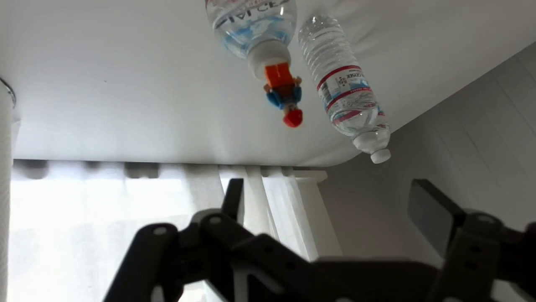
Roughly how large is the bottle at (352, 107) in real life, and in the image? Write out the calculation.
Physical span ≈ 22.7 cm
Edge pixels: (307, 18), (380, 162)
Span in pixels = √((380 - 307)² + (162 - 18)²) = 161 px
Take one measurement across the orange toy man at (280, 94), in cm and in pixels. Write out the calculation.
Physical span ≈ 2.2 cm
Edge pixels: (266, 95), (301, 94)
Span in pixels = √((301 - 266)² + (95 - 94)²) = 35 px
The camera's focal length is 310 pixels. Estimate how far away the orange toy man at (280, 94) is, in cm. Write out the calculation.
Distance = focal length · physical span / span in pixels = 310 · 2.2 / 35 = 19.5 cm
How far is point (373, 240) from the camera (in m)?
1.06
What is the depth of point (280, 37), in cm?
21.1
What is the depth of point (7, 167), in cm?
37.1
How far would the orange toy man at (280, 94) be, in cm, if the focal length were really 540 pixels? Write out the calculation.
Distance = focal length · physical span / span in pixels = 540 · 2.2 / 35 = 33.9 cm
